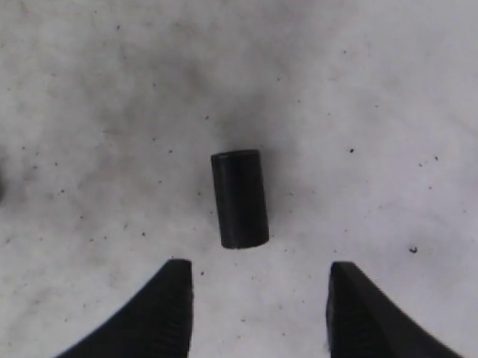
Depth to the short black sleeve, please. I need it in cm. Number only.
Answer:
15.5
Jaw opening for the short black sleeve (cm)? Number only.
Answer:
1.7
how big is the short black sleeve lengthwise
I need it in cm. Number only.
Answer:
3.4
